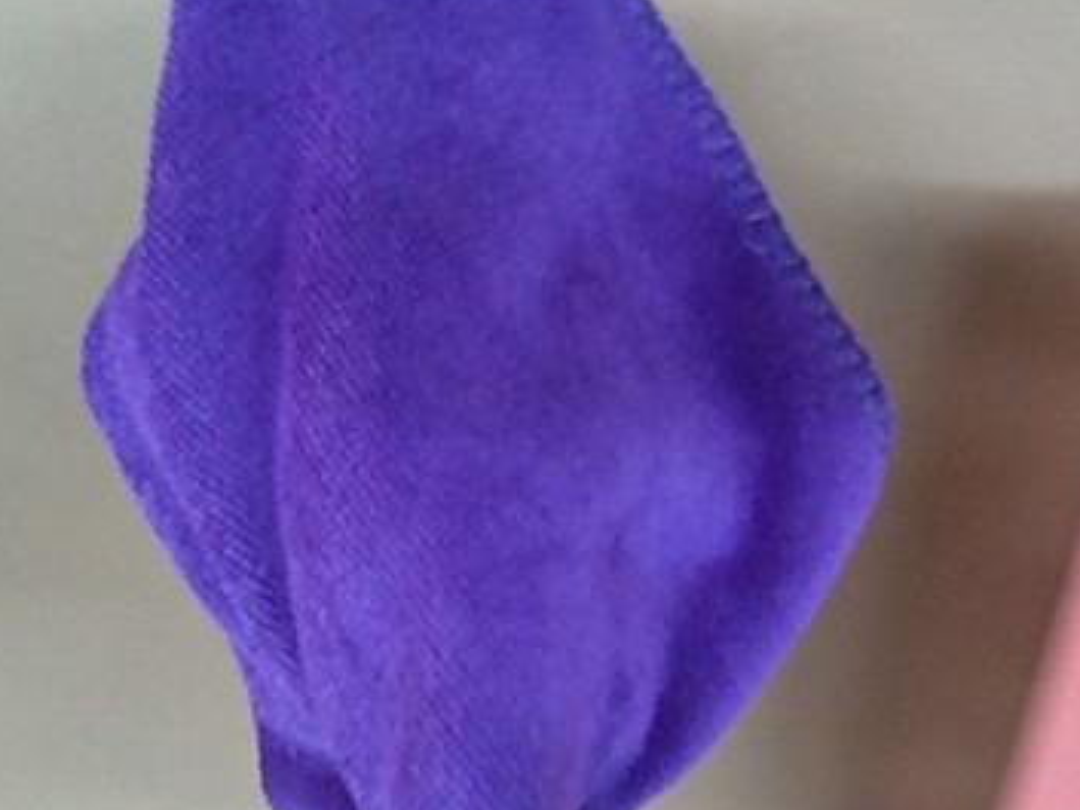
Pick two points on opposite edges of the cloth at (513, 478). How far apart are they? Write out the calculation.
Actual span ≈ 10.0 cm
Edges: (205, 606), (852, 338)
Span in the image = √((852 - 205)² + (606 - 338)²) = 700 px
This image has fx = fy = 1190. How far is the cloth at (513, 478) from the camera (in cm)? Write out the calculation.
Distance = focal length · actual span / span in the image = 1190 · 10.0 / 700 = 17.0 cm
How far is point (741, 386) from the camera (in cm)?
17.3
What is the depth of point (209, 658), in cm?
35.0
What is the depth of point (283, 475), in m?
0.16
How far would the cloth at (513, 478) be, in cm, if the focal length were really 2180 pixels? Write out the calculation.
Distance = focal length · actual span / span in the image = 2180 · 10.0 / 700 = 31.1 cm
